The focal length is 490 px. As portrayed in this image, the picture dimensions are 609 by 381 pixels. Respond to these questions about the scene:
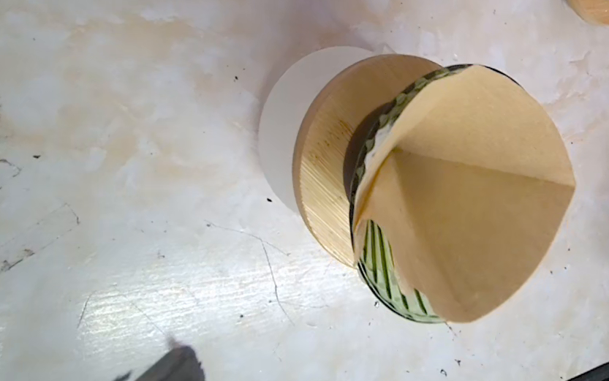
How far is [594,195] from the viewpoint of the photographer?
415mm

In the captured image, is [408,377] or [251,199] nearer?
[251,199]

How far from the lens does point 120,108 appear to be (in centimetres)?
28.8

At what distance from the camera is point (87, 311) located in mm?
311

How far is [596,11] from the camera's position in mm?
337

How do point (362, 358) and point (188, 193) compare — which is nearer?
point (188, 193)

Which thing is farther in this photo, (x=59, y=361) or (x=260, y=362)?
(x=260, y=362)

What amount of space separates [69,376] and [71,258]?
0.060 meters

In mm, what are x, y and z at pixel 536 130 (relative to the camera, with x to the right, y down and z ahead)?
(94, -22, 184)

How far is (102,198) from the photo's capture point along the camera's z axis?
0.980ft

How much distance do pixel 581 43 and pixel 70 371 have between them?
0.409m

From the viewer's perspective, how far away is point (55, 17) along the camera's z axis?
0.270 m

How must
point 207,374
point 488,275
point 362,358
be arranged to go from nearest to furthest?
point 488,275 → point 207,374 → point 362,358

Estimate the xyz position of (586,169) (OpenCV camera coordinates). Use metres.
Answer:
(0.256, -0.015, 0.406)

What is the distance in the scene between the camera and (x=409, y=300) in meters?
0.182

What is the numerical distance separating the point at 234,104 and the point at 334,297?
140 millimetres

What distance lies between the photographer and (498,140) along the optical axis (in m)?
0.201

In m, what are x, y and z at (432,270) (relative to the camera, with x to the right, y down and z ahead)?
(0.054, 0.031, 0.205)

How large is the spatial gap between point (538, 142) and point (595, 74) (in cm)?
26.4

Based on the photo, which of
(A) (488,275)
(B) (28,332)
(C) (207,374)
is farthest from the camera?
(C) (207,374)

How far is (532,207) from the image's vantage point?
0.199 m

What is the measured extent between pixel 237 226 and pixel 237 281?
0.032 metres

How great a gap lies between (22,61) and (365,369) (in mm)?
274
